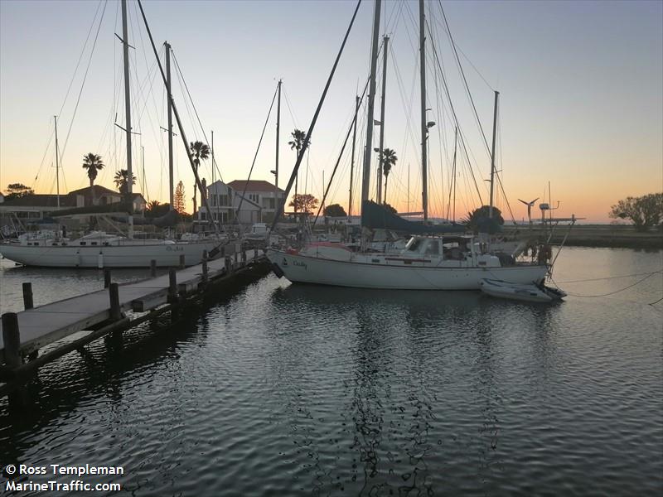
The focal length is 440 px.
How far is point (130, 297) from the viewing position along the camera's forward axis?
1625cm

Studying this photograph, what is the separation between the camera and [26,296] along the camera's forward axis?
14.5 m

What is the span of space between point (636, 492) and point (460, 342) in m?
8.96

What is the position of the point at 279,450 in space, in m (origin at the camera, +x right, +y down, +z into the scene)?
(-0.95, 3.71, 8.07)

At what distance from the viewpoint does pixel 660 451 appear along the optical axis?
8242 millimetres

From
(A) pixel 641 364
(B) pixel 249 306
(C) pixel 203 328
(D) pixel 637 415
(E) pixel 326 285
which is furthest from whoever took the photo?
(E) pixel 326 285

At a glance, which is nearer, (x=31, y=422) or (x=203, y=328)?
(x=31, y=422)

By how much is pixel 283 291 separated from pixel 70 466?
18986 mm

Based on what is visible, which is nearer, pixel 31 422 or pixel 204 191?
pixel 31 422

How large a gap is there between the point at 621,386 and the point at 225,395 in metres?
10.2

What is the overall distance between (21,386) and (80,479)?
3.70 metres

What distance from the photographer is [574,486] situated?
23.2 feet

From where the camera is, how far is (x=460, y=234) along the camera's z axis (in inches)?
1120

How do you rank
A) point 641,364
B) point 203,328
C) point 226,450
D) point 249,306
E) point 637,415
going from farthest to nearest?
point 249,306 > point 203,328 > point 641,364 > point 637,415 > point 226,450

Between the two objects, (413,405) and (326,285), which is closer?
(413,405)

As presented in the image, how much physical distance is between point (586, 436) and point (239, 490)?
268 inches

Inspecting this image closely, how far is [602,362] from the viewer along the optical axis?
44.5 feet

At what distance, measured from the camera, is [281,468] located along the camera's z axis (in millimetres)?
7480

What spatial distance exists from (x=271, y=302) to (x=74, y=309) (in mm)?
10840

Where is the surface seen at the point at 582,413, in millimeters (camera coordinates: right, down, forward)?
(5600, 3693, 9797)

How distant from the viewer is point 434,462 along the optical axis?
7723 mm

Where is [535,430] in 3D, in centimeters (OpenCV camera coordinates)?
(419, 373, 900)

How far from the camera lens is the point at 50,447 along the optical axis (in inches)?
319
